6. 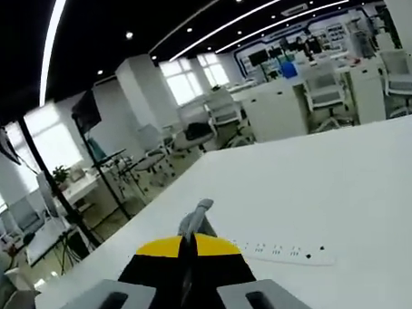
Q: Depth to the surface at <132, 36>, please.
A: 315cm
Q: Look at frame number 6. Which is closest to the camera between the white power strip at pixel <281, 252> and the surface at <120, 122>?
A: the white power strip at pixel <281, 252>
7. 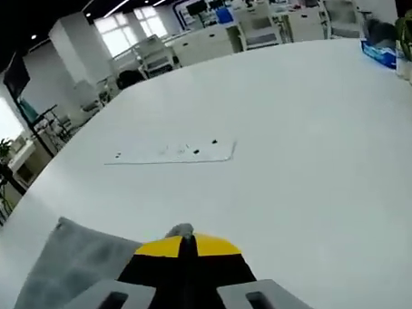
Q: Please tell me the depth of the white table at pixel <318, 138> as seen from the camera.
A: 24cm
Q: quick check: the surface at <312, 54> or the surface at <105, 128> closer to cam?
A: the surface at <312, 54>
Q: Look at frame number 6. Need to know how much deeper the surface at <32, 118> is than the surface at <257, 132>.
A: 43cm
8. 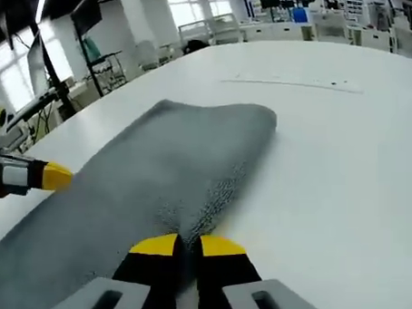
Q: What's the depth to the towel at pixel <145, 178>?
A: 16cm
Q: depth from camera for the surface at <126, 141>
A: 22cm
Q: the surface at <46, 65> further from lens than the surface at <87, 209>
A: yes
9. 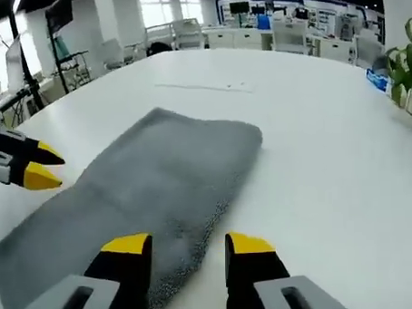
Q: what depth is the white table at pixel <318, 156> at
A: 22cm
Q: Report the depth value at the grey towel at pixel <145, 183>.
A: 19cm
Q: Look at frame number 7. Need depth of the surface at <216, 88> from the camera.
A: 49cm
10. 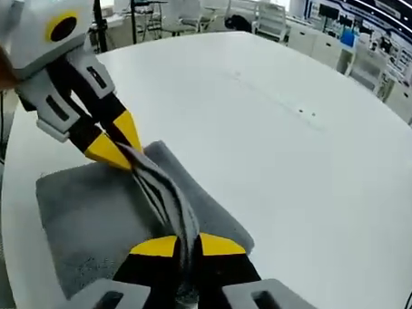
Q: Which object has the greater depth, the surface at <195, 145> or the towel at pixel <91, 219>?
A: the surface at <195, 145>
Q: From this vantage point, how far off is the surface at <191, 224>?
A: 12cm
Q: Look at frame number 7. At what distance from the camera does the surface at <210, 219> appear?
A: 21cm
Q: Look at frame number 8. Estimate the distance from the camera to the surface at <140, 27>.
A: 349cm
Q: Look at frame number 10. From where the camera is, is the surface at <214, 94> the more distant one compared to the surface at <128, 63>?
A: no
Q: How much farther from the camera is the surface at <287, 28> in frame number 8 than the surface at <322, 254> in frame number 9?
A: 178cm
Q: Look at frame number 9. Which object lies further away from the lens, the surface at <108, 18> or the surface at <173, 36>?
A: the surface at <108, 18>
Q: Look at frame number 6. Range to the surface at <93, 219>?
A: 293cm
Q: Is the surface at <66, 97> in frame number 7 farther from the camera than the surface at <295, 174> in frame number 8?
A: yes
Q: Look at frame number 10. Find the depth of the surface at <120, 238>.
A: 16cm
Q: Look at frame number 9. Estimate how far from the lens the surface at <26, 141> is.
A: 18cm
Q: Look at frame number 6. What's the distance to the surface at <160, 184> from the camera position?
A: 314cm
